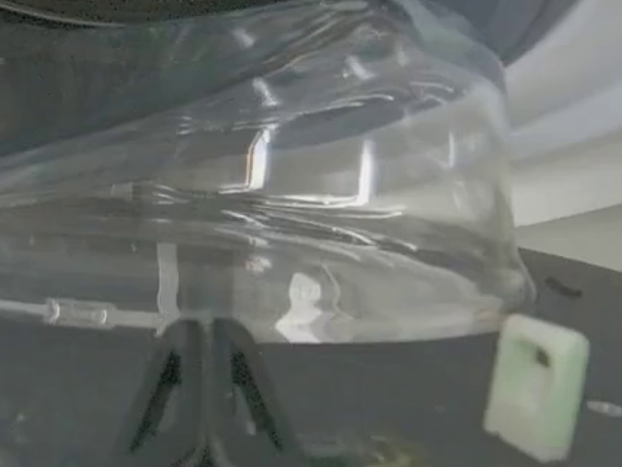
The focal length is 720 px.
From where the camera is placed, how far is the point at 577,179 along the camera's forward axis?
1.689 ft

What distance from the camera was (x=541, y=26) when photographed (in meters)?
0.307

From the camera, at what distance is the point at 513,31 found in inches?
12.07

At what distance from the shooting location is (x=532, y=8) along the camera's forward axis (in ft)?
0.956
